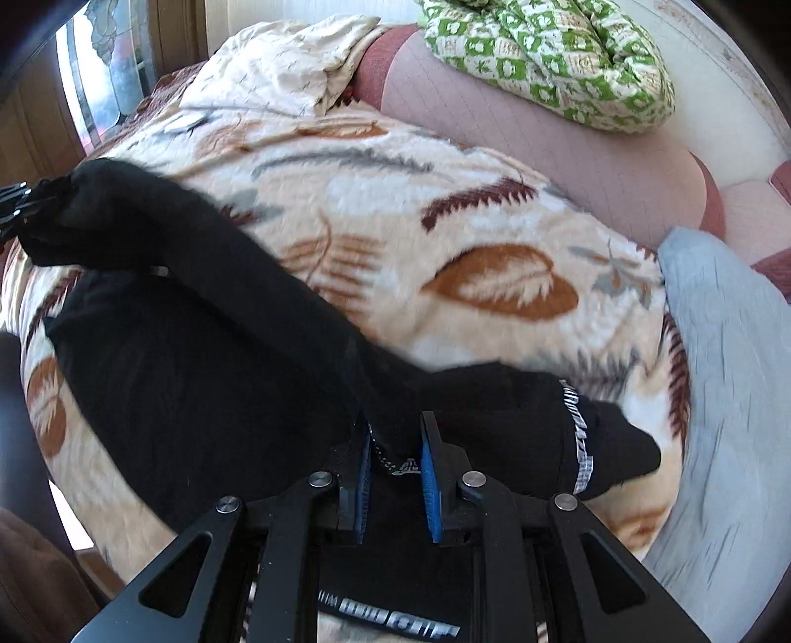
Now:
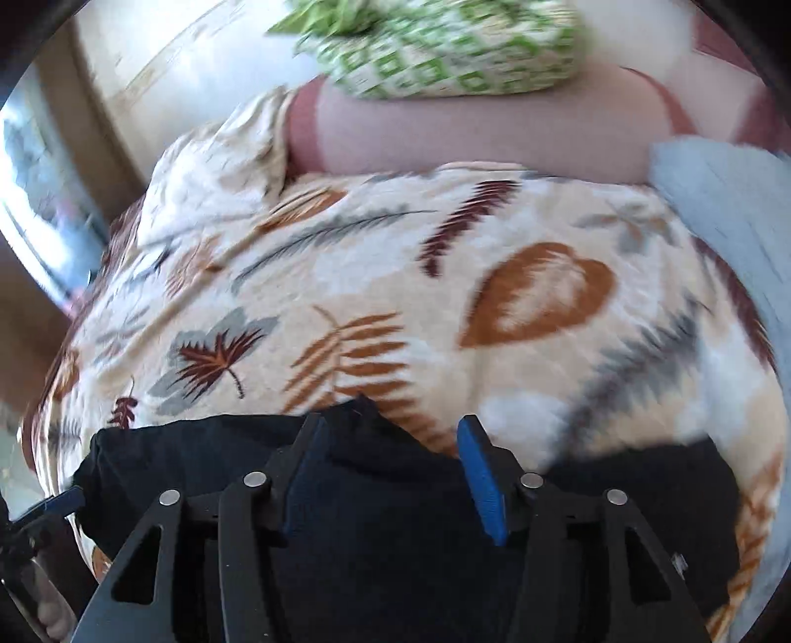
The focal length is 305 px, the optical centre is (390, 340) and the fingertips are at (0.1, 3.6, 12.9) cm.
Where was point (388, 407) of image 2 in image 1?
[344, 310]
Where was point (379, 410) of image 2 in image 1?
[336, 309]
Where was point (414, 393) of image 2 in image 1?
[369, 308]
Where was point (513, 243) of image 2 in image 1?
[504, 234]
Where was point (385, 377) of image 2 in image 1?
[352, 287]
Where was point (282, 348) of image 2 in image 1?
[278, 233]
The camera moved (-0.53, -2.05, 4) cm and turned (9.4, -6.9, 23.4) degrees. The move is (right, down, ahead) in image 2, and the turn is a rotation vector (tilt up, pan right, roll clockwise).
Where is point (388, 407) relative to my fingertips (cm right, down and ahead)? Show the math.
Match in image 1: (344, 310)
Lens distortion: small
Without the rotation = (344, 310) rotated by (-9.4, 6.9, -23.4) degrees = (382, 372)
Shift in y = 372 − 407 = -35 px
Pixels from centre = 372 − 340 = 32 px
Depth = (focal length × move down − pixels from centre × move ahead) / shift = (305 × (-2.05) − 32 × 4) / (-35) = (-625.25 − 128) / (-35) = -753.25 / (-35) = 21.5 cm
Right of the camera = (x − centre x) × depth / focal length = (388 − 390) × 21.5 / 305 = -0.1 cm
Down from the camera = (y − centre y) × depth / focal length = (407 − 340) × 21.5 / 305 = 4.7 cm
Offset = (right, down, depth) − fingertips = (-0.1, 4.7, 21.5) − (0.1, 3.6, 12.9) = (-0.2, 1.1, 8.6) cm
Between the fingers? no
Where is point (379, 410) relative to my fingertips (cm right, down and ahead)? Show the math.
Match in image 1: (336, 309)
Lens distortion: small
Without the rotation = (336, 309) rotated by (-9.4, 6.9, -23.4) degrees = (375, 374)
Shift in y = 374 − 410 = -36 px
Pixels from centre = 374 − 340 = 34 px
Depth = (focal length × move down − pixels from centre × move ahead) / shift = (305 × (-2.05) − 34 × 4) / (-36) = (-625.25 − 136) / (-36) = -761.25 / (-36) = 21.1 cm
Right of the camera = (x − centre x) × depth / focal length = (379 − 390) × 21.1 / 305 = -0.8 cm
Down from the camera = (y − centre y) × depth / focal length = (410 − 340) × 21.1 / 305 = 4.8 cm
Offset = (right, down, depth) − fingertips = (-0.8, 4.8, 21.1) − (0.1, 3.6, 12.9) = (-0.9, 1.2, 8.2) cm
Between the fingers? no
